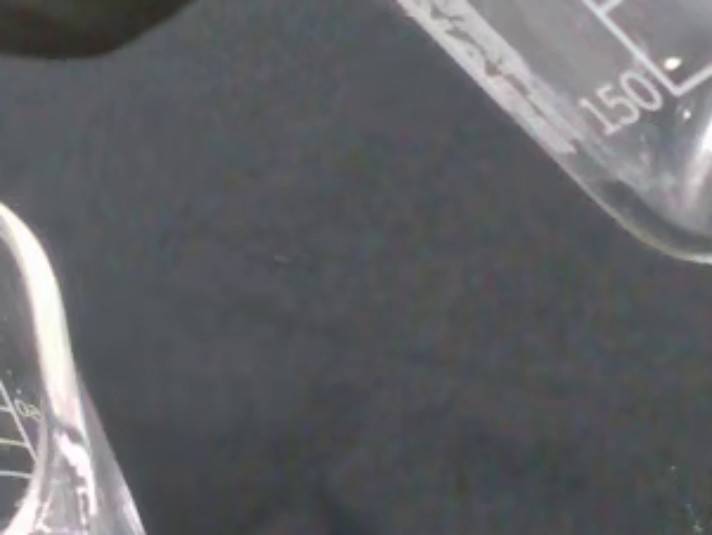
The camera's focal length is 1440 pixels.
Question: is point x=434, y=259 nearer to camera compared to point x=542, y=503
(yes/no)
Answer: No

Question: Estimate depth: point x=315, y=533. [cm]
Answer: 25.7

Question: What's the as-the-crow-flies distance from point x=445, y=304 to point x=171, y=221? [cm]
Answer: 6.6

Question: In this picture, how far from the camera is point x=140, y=60? [cm]
Answer: 35.6

Question: Can you tell how far point x=445, y=304 is from the camera? [cm]
Answer: 29.0

